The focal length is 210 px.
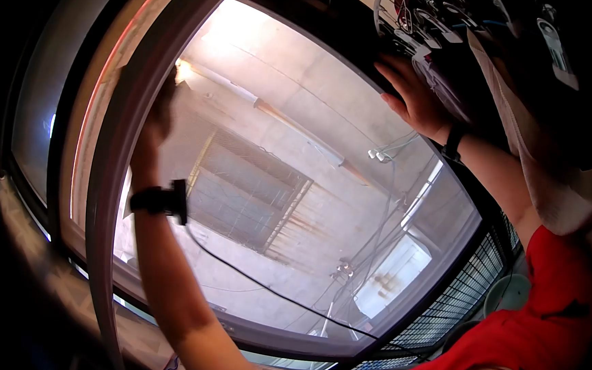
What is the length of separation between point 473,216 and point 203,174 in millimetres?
1972

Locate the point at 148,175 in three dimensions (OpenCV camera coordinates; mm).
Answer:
(-206, -15, 241)

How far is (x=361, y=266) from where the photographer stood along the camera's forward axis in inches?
82.67

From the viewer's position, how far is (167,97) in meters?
0.267

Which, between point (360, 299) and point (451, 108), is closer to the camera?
point (451, 108)

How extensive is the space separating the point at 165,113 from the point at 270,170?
5.383 feet

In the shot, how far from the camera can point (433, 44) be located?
0.532 ft

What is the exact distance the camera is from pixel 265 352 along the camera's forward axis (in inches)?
21.64

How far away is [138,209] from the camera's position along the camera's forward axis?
0.226 meters

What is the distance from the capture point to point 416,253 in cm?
216.0

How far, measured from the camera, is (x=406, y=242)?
2.269 m

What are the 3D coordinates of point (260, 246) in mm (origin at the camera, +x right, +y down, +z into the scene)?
(-368, 631, 2100)

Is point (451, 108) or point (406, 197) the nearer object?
point (451, 108)

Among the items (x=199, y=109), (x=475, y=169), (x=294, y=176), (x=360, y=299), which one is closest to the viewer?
(x=475, y=169)

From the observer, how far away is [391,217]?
6.629ft

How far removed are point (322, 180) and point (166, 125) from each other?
1.765 metres

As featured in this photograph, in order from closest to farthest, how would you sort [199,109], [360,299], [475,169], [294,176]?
[475,169]
[199,109]
[294,176]
[360,299]

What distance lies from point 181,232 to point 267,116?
1.301 meters

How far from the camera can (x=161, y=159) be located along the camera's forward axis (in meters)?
1.930

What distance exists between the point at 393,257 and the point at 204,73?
2839 mm

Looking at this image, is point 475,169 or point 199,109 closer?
point 475,169

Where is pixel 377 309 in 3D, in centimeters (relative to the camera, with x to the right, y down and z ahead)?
(105.3, 162.5, 225.3)

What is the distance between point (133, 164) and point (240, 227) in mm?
1850
